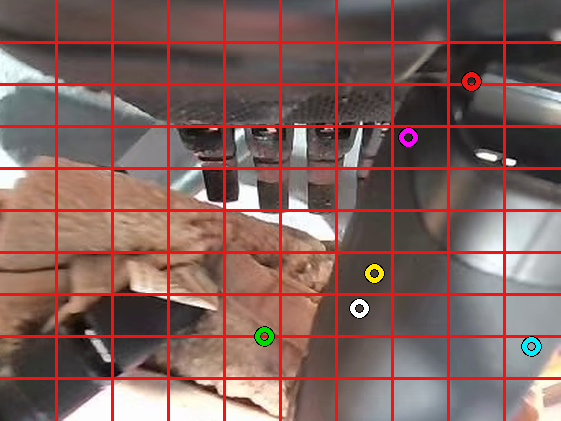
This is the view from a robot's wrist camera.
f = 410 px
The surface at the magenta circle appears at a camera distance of 7 cm.
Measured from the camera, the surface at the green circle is 15 cm away.
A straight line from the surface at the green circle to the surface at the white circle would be 8 cm long.
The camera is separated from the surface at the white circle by 8 cm.
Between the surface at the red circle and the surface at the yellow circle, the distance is 4 cm.
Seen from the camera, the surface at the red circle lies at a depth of 6 cm.
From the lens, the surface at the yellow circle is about 8 cm away.
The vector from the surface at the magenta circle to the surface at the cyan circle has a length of 4 cm.
